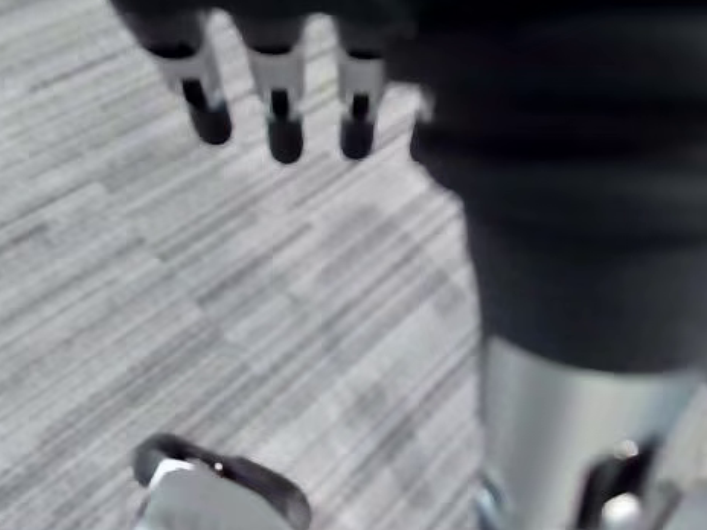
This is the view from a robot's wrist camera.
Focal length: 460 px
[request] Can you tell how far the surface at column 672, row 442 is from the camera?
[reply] 64.6 centimetres
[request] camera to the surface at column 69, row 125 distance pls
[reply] 53.2 centimetres
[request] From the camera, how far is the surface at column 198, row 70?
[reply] 13.4 centimetres
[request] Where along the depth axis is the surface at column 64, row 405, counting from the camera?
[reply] 44.4 centimetres
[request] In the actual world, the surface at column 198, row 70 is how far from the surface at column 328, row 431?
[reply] 45.0 centimetres
